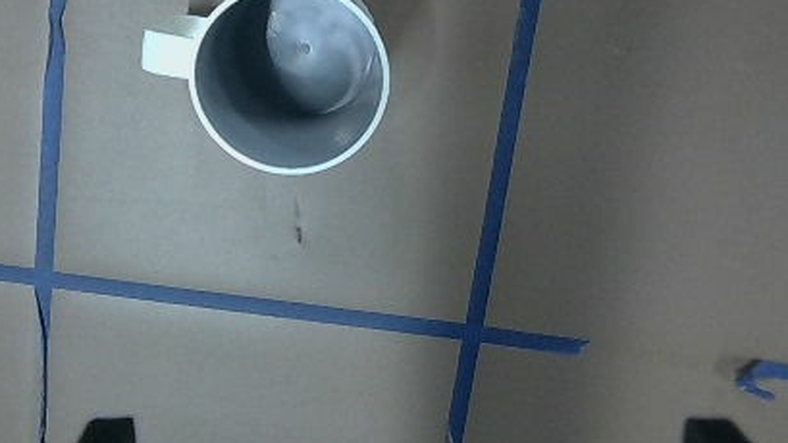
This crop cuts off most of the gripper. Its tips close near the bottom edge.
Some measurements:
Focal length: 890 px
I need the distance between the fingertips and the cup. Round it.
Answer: 32 cm
